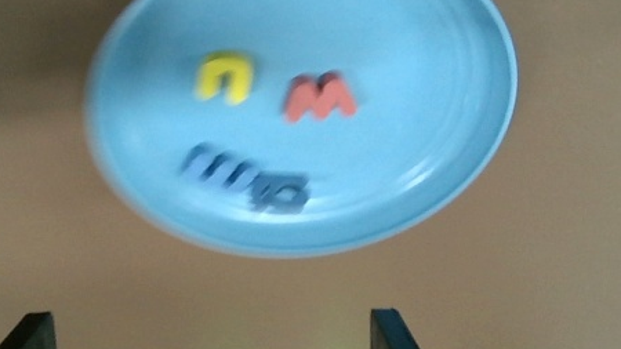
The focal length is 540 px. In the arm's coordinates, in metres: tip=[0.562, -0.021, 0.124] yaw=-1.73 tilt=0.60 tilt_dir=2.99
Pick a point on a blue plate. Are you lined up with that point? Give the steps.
Blue plate: pixel (399, 25)
Where the gripper would land if it went straight down: (222, 86)
Gap right in the image ≈ 0.081 m
Gap up in the image ≈ 0.028 m
Image right, in the arm's axes = (cos(yaw), sin(yaw)) = (cos(-1.73), sin(-1.73)) = (-0.159, -0.987)
Image up, in the arm's axes = (-sin(yaw), cos(yaw)) = (0.987, -0.159)
Move = gap right · image right + gap up · image up = 0.081 · (-0.159, -0.987) + 0.028 · (0.987, -0.159) = (0.015, -0.084) m
Goal = tip + move = (0.562, -0.021) + (0.015, -0.084) = (0.577, -0.105) m
Length of the move = √(0.015² + (-0.084)²) = 0.085 m
Lined up (within 0.02 m)? 0.085 ≥ 0.02, so no
